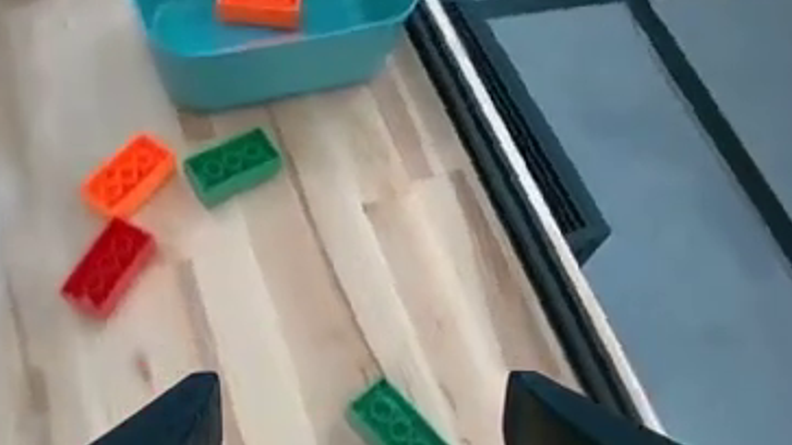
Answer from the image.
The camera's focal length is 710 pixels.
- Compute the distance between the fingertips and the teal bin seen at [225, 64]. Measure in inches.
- 16.7 inches.
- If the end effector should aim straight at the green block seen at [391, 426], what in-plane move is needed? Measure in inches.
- Right 1.4 inches and down 7.0 inches.
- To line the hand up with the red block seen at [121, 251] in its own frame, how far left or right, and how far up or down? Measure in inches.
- Left 5.4 inches and down 3.4 inches.
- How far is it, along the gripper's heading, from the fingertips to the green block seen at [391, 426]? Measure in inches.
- 11.1 inches.
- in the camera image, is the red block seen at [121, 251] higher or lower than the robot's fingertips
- Higher.
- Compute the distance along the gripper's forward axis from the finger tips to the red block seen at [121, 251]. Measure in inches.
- 13.8 inches.
